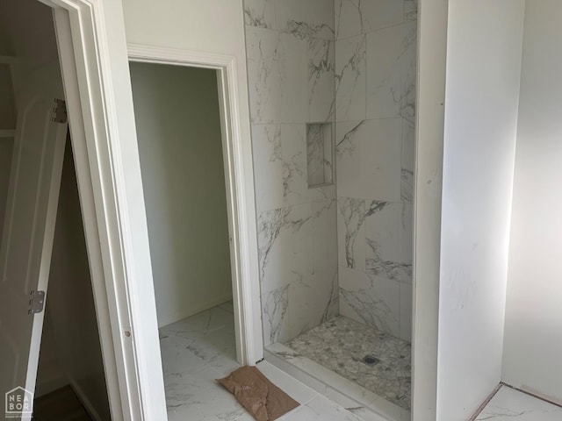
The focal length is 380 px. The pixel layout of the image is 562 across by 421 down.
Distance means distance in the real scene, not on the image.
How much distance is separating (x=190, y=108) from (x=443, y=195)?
245 cm

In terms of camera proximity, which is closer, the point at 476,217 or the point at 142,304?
the point at 142,304

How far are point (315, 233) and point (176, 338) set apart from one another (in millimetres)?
1482

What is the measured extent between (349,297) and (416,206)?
1744 mm

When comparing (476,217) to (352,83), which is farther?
(352,83)

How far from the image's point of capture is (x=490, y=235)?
2.11m

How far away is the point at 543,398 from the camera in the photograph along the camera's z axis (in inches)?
89.0

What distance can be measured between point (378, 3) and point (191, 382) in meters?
2.99

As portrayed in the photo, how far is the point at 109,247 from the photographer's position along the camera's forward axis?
55.2 inches

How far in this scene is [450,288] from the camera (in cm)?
182

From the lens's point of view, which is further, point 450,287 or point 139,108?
point 139,108

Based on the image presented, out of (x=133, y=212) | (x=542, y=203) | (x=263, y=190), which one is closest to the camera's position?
(x=133, y=212)

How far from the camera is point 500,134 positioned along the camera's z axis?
81.1 inches

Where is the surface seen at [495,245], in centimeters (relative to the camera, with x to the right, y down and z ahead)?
(123, 20, 218)

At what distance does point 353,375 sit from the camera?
2566 mm

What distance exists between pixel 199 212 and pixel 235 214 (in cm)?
110

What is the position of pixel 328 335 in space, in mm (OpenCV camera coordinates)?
(394, 1031, 3123)

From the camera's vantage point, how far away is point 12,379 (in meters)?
1.89

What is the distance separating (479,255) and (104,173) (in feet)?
6.06

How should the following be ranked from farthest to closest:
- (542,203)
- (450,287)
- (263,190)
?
(263,190) → (542,203) → (450,287)

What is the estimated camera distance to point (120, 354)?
1.50 meters

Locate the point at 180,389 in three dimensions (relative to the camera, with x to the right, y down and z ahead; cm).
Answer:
(-68, 121, 255)

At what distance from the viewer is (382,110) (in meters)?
2.83
